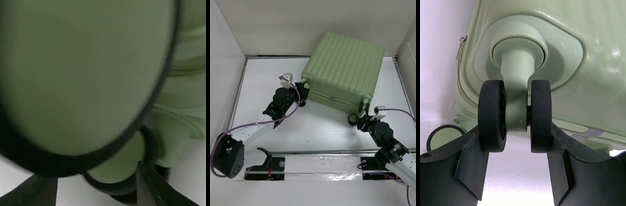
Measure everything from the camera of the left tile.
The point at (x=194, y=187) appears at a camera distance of 22.7 centimetres.
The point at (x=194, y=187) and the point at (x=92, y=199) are 7.9 centimetres apart.
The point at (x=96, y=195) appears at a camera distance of 24.5 centimetres.
